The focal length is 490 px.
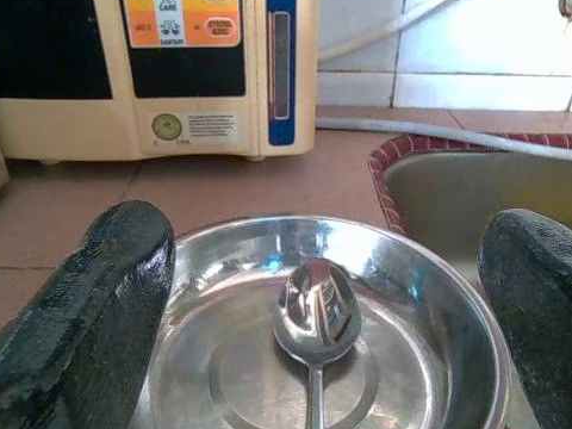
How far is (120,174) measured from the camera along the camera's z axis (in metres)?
0.36

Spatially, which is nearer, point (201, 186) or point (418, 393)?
point (418, 393)

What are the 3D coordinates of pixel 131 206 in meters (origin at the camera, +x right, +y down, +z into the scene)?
(-0.030, -0.001, 0.094)

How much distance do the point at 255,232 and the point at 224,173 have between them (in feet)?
0.43

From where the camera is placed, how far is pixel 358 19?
457mm

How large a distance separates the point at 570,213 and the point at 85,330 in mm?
502

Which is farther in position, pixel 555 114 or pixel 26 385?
pixel 555 114

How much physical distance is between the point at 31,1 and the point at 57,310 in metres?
0.28

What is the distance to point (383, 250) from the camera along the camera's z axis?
24.2 cm

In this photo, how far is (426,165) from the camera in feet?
1.41

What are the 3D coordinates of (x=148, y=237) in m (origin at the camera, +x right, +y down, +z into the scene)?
(-0.025, 0.004, 0.087)

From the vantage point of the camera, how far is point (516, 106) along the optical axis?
0.51m

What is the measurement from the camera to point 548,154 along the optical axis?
42.7 cm

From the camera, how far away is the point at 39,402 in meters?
0.06

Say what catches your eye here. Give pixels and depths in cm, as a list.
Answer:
- round steel bowl [306,367]: 20.8 cm
- steel spoon [317,336]: 21.4 cm

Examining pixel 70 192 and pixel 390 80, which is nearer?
pixel 70 192

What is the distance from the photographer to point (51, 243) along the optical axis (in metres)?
0.29
